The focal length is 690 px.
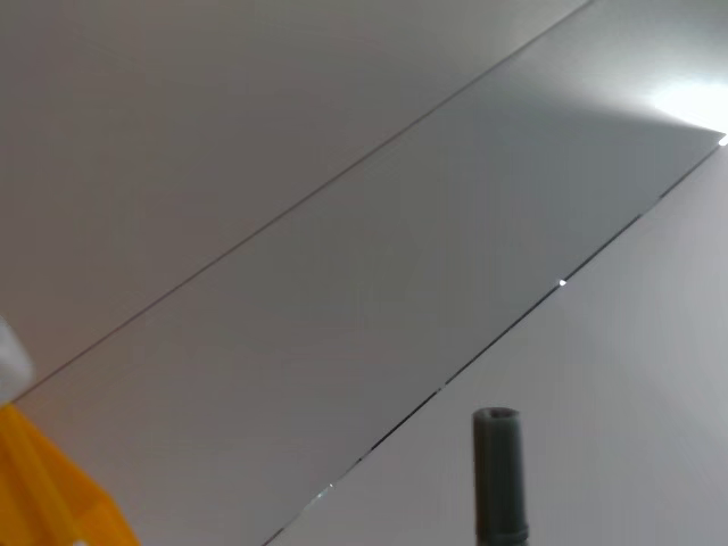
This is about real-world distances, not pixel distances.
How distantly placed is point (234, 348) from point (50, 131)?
10.15 inches

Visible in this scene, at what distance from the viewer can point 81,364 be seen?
0.497 metres

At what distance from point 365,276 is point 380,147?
138 millimetres

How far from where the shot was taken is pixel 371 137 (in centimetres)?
57.7

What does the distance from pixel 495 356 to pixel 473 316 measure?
94 mm

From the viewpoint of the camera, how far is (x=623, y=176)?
3.110ft

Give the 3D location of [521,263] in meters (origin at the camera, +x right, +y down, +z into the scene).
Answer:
(0.209, -0.016, 0.878)

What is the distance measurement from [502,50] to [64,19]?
0.397 metres

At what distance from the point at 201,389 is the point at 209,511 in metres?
0.172

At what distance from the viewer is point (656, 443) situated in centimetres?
83.4

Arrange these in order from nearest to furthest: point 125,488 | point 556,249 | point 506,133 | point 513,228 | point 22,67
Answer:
point 22,67
point 125,488
point 506,133
point 513,228
point 556,249

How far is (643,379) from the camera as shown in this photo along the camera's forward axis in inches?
35.07

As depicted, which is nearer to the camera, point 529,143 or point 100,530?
point 100,530

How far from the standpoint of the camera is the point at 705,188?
1100 mm

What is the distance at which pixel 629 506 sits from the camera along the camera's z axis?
78.8cm

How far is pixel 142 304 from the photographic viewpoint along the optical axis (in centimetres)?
50.5

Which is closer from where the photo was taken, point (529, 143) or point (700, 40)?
point (529, 143)

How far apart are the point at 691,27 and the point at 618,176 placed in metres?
0.198

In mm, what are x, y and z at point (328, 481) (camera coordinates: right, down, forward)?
(-34, 247, 832)

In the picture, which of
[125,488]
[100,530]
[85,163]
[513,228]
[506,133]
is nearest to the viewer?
[85,163]

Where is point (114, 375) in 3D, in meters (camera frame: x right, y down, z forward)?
(-0.181, 0.075, 0.523)

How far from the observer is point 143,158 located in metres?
0.444

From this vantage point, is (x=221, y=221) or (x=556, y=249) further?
(x=556, y=249)
